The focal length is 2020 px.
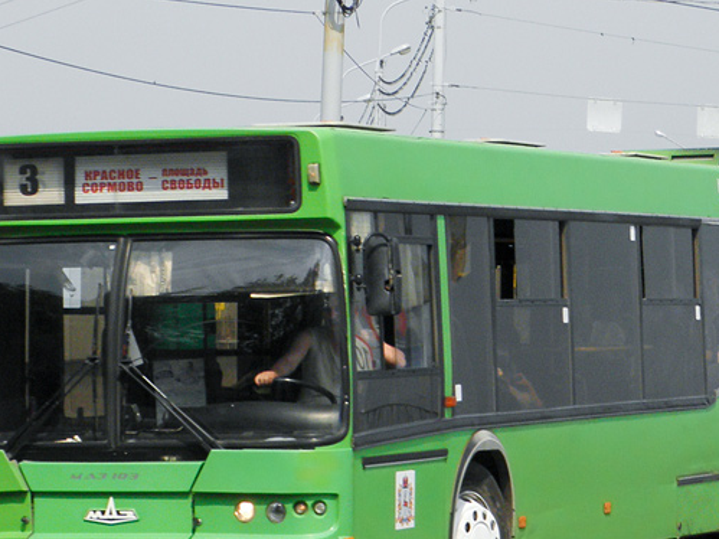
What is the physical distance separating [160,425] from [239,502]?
23.0 inches

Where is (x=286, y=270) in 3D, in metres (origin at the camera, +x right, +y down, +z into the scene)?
(-0.39, 0.00, 10.75)

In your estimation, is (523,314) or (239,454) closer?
(239,454)

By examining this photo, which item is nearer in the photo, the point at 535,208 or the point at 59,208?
the point at 59,208

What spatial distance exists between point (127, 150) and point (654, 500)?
549cm

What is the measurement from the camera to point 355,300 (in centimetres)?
1085

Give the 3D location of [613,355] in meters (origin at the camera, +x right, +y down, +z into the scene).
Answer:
(1.75, 0.59, 14.03)

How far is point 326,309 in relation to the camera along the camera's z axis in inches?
420

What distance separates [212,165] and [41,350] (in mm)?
1363

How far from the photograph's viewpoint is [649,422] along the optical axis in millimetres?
14561

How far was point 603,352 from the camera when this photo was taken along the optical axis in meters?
13.9

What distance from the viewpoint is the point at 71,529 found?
10.8 meters

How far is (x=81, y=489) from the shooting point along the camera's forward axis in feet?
35.3

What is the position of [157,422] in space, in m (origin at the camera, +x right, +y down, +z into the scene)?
(-1.07, 0.81, 10.70)

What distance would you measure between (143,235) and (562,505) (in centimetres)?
388

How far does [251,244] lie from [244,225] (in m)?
0.11

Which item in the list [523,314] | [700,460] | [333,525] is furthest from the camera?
[700,460]

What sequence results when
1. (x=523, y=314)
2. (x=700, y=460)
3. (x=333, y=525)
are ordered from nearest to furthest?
(x=333, y=525) → (x=523, y=314) → (x=700, y=460)

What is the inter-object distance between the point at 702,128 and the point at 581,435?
3240 cm

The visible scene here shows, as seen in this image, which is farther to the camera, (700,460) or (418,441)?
(700,460)

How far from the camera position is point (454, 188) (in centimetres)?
1221

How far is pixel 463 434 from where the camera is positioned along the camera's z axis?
12.0 meters

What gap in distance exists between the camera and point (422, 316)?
11.7 meters
